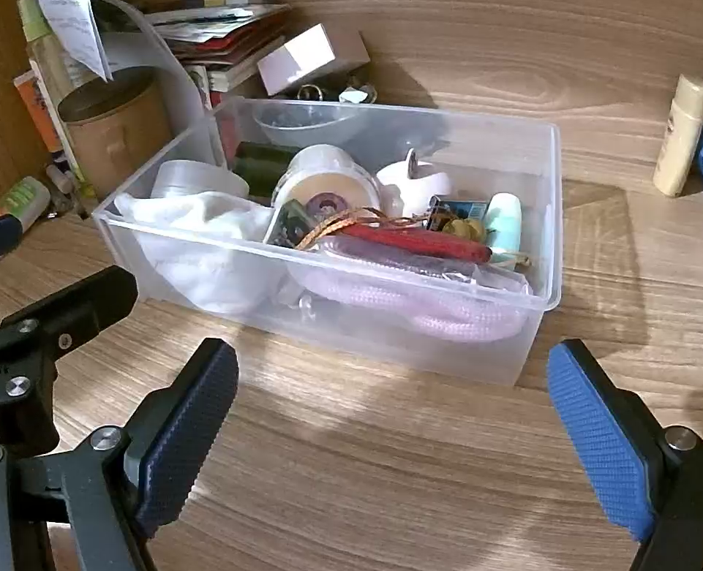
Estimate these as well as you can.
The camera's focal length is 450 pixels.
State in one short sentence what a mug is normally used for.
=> A mug is normally used for drinking hot beverages such as coffee or tea.
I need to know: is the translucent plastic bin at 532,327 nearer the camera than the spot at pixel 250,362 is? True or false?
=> True.
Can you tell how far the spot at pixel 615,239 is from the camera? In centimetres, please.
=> The camera is 28.4 cm from the spot at pixel 615,239.
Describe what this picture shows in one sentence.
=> A clear plastic bin full of assorted small items sits on a wood-grain surface in front of a gripper, with a brown mug, papers and other things behind it.
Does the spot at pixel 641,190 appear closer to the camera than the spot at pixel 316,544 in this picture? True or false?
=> False.
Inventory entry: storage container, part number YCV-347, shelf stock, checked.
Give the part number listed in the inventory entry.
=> YCV-347
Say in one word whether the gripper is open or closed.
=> Open
